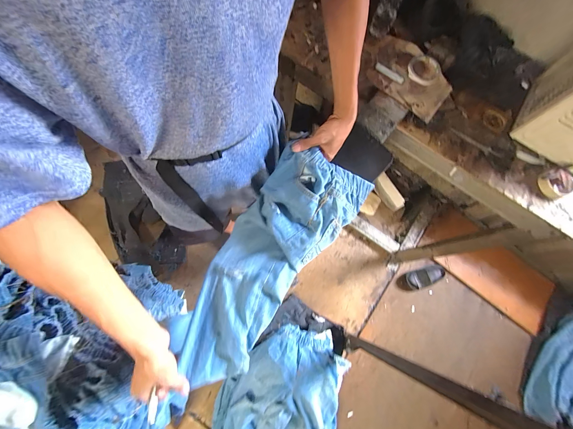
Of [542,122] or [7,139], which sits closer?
[7,139]

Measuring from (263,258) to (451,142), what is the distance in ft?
1.958

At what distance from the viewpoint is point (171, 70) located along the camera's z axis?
0.810ft

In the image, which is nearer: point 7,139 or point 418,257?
point 7,139

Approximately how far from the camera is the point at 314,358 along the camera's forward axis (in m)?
1.113

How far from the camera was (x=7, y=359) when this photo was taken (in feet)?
1.419

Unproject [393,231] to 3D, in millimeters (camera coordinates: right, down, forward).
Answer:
(617, 97, 1427)

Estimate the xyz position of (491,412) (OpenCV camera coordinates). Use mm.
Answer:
(380, 367, 458)

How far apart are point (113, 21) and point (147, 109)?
0.330 ft

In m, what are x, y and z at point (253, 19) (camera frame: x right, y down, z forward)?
(-0.032, -0.191, 0.242)

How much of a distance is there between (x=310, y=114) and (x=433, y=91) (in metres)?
1.006

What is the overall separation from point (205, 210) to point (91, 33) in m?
0.425

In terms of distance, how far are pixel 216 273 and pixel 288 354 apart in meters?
0.807

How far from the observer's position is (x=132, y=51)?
0.685ft

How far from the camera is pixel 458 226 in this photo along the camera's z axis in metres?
1.358

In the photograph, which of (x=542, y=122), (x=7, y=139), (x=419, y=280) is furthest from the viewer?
(x=419, y=280)

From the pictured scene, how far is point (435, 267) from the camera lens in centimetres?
138.1

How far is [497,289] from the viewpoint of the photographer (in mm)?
1348

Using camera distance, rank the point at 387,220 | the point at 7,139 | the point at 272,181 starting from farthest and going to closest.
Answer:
the point at 387,220, the point at 272,181, the point at 7,139

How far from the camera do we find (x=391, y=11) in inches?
29.14

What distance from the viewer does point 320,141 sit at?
0.514 metres

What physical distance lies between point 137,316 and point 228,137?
0.314 m

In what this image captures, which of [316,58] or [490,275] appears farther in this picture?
[490,275]
